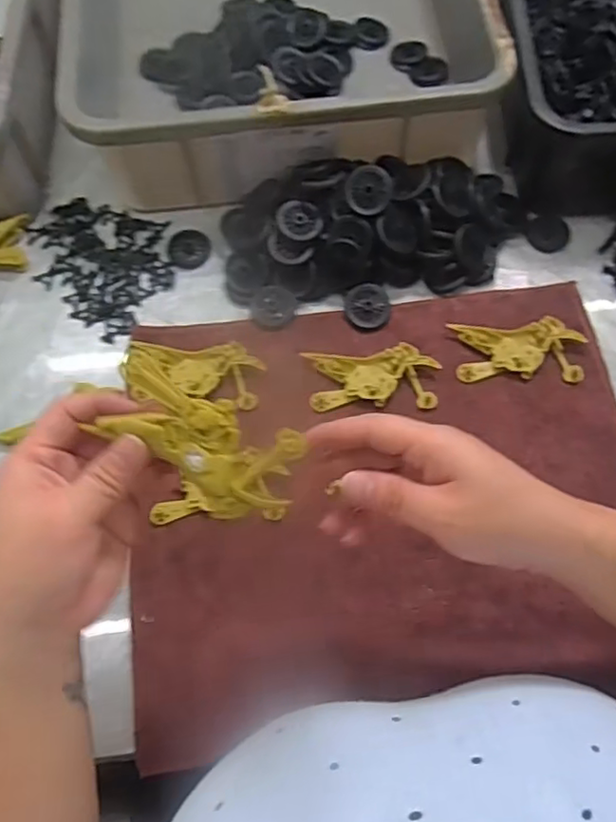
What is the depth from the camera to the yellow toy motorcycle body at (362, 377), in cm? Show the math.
Edge pixels: (311, 367), (440, 365)
Physical span across the view ≈ 10.3 cm
Apparent span = √((440 − 311)² + (367 − 365)²) = 129 px
Focal length ≈ 610 px
Distance = focal length × physical span / apparent span = 610 × 10.3 / 129 = 48.7 cm
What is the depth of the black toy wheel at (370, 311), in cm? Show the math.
Edge pixels: (367, 283), (367, 333)
Physical span across the view ≈ 4.1 cm
Apparent span = 333 − 283 = 50 px
Distance = focal length × physical span / apparent span = 610 × 4.1 / 50 = 50.0 cm
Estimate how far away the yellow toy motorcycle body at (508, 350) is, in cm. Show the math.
Edge pixels: (456, 339), (587, 340)
Physical span across the view ≈ 10.6 cm
Apparent span = √((587 − 456)² + (340 − 339)²) = 131 px
Distance = focal length × physical span / apparent span = 610 × 10.6 / 131 = 49.4 cm
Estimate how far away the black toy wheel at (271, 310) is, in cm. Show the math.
Edge pixels: (249, 306), (298, 306)
Physical span across the view ≈ 4.1 cm
Apparent span = 298 − 249 = 49 px
Distance = focal length × physical span / apparent span = 610 × 4.1 / 49 = 51.0 cm
